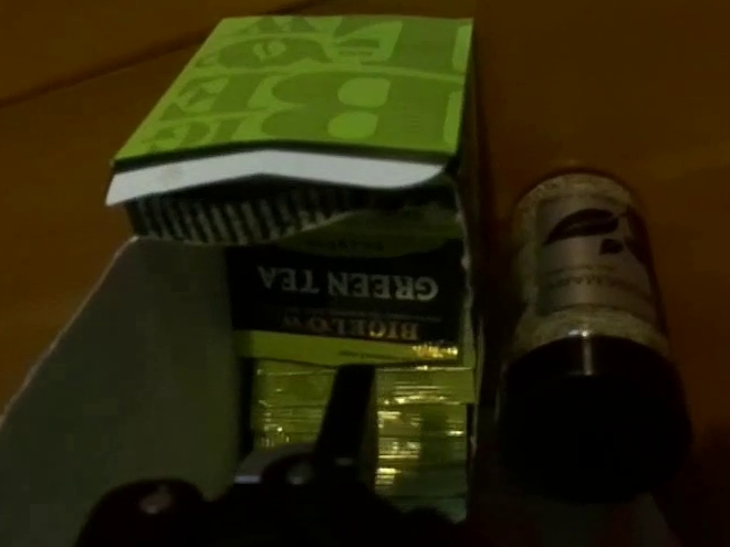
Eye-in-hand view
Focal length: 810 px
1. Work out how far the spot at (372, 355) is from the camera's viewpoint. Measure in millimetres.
231
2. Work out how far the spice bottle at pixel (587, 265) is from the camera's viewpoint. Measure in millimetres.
202
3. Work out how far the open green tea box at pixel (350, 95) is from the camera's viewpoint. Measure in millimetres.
168
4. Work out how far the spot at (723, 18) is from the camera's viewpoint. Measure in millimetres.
204
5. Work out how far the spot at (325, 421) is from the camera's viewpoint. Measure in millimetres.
131
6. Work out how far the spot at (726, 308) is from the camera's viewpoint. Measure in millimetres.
258
